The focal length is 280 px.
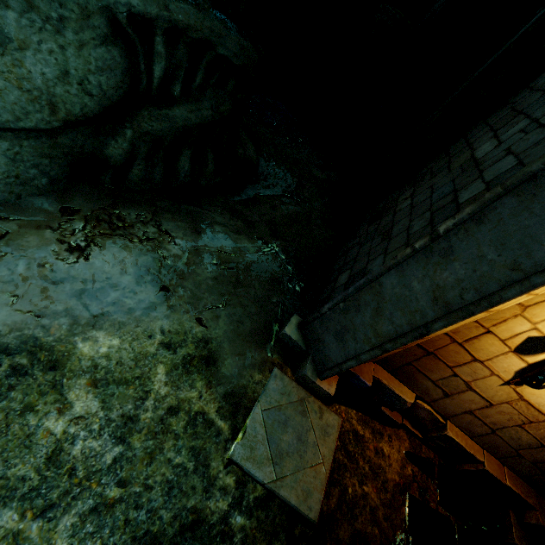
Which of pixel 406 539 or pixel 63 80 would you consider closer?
pixel 63 80

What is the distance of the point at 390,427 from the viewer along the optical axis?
12.7 feet

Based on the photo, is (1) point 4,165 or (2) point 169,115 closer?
(1) point 4,165

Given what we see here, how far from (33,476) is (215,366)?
1.61 metres

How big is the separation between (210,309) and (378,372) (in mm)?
2344

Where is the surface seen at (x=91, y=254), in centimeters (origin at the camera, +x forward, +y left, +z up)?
(303, 198, 19)

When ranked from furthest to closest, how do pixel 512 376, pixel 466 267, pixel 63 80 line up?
pixel 512 376, pixel 63 80, pixel 466 267

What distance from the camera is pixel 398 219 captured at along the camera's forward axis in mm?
4450

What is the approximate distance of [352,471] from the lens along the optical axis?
3269 millimetres

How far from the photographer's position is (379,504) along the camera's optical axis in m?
3.25

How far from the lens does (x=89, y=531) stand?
6.65 feet

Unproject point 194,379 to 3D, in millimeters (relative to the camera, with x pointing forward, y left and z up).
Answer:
(2926, 828, -1138)

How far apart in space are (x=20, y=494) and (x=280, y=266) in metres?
3.65

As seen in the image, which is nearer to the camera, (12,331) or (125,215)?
(12,331)

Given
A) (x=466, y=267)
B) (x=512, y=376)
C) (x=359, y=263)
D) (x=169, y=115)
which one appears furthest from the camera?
(x=359, y=263)

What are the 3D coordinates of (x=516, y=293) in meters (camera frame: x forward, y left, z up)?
(2.00, -1.77, -0.15)

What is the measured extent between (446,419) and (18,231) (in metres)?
5.63

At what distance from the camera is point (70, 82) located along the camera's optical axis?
8.89 feet

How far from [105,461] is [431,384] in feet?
12.0

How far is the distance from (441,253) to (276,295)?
2.29 m

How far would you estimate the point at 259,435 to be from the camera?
2.92 meters

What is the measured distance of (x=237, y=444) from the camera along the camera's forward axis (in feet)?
9.10

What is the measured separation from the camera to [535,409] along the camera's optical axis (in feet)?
10.3
